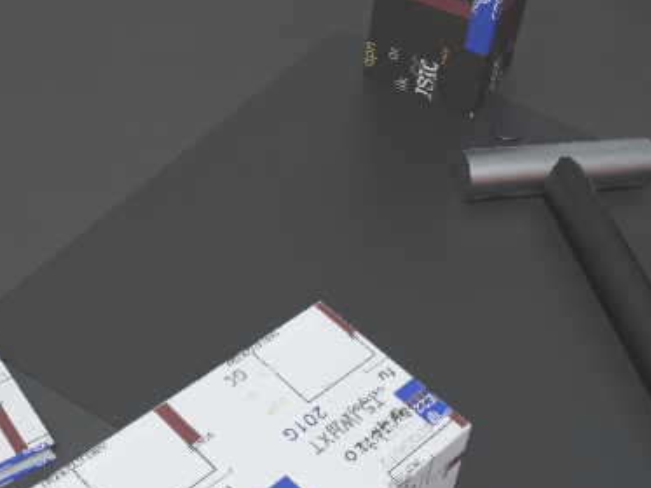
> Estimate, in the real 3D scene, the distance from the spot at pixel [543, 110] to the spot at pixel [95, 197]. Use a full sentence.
As the crow flies, the spot at pixel [543, 110] to the spot at pixel [95, 197] is 27.0 centimetres.
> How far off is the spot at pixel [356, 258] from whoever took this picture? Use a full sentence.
Measured from the camera, the spot at pixel [356, 258] is 55.0 centimetres away.
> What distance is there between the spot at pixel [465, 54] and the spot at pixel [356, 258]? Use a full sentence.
The straight-line distance between the spot at pixel [465, 54] and the spot at pixel [356, 258] is 14.8 centimetres.
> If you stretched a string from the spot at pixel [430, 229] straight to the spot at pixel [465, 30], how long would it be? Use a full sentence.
A straight line from the spot at pixel [430, 229] to the spot at pixel [465, 30] would be 12.1 centimetres long.
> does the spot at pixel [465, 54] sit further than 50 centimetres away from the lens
yes
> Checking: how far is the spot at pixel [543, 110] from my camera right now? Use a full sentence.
The depth at the spot at pixel [543, 110] is 65.8 centimetres.
